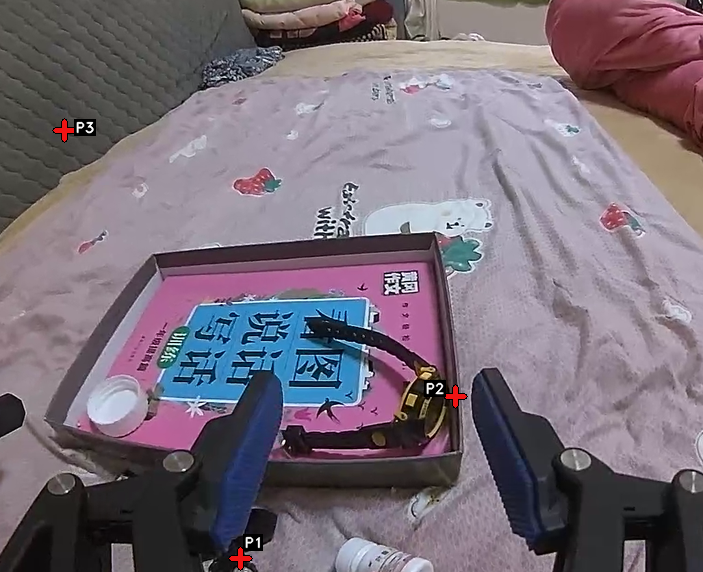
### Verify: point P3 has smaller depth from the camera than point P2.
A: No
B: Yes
A

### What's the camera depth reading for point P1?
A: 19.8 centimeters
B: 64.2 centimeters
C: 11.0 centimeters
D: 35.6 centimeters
A

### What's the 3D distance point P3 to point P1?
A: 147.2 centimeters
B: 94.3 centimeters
B

